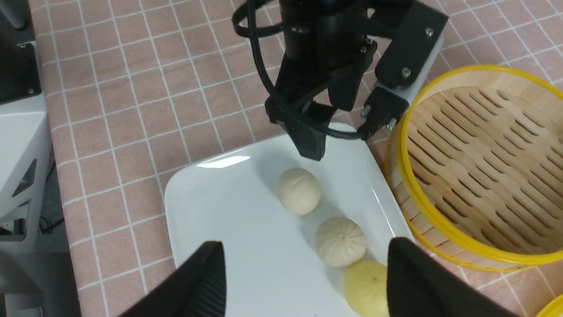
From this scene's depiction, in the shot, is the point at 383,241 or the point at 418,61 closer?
the point at 418,61

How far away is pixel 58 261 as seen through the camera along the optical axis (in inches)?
19.76

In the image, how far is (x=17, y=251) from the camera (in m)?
0.481

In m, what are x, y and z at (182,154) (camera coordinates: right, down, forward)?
(-0.128, -0.014, 0.475)

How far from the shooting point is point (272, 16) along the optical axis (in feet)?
1.844

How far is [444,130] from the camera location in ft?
1.542

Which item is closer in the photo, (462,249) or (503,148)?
(462,249)

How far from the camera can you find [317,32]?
276 millimetres

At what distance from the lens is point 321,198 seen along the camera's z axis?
45.5cm

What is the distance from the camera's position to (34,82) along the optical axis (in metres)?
0.505

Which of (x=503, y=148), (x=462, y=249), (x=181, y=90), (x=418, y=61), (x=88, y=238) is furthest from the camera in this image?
(x=181, y=90)

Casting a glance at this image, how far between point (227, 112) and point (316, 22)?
0.824 feet

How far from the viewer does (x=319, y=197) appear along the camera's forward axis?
0.445 metres

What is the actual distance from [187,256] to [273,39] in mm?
307

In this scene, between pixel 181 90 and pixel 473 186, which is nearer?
pixel 473 186

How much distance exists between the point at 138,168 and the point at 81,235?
0.093 metres

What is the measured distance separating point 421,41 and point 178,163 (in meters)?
0.308

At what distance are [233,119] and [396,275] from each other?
1.341 feet

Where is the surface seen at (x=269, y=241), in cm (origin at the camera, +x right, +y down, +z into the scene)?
(-2.2, 8.2, 43.3)

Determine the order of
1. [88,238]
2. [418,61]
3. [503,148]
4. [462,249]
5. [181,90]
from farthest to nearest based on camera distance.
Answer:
[181,90] → [503,148] → [88,238] → [462,249] → [418,61]

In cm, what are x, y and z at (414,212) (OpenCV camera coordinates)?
(13.1, 4.9, 42.1)

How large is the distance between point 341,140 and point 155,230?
0.766ft

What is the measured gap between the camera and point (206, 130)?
19.23 inches
